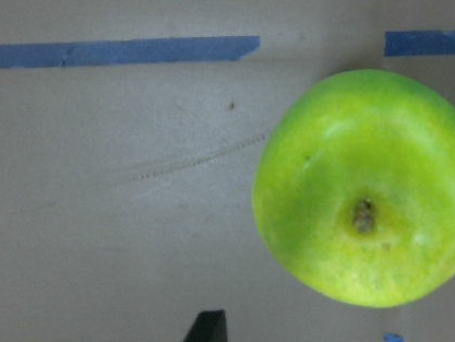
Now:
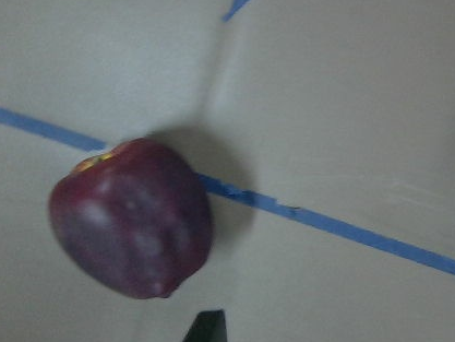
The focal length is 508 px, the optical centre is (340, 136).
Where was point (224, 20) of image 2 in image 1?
out of view
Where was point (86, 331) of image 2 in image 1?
[314, 318]
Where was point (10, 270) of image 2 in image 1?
[187, 270]
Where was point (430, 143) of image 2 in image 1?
out of view
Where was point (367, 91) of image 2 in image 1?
out of view
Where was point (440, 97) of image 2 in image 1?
out of view
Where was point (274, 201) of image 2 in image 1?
out of view
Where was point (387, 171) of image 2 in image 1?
out of view
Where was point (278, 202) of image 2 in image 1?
out of view
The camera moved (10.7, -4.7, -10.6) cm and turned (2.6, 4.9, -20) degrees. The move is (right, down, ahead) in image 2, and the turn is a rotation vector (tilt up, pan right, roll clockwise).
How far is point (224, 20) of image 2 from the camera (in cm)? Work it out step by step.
In image 1: out of view, so can't triangulate
Estimated depth: about 29.2 cm
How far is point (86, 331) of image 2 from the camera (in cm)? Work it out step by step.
In image 1: (314, 318)
Lens distortion: small
Corrected for the turn = (314, 318) rotated by (-2.6, -4.9, 20) degrees = (203, 318)
Disparity in x = 203 - 86 = 117 px
Pixels from centre = 203 - 340 = -137 px
Depth = (focal length * move right - pixels from centre * move ahead) / disparity = (508 * 10.7 - (-137) * (-10.6)) / 117 = (5435.6 - 1452.2) / 117 = 3983.4 / 117 = 34.0 cm
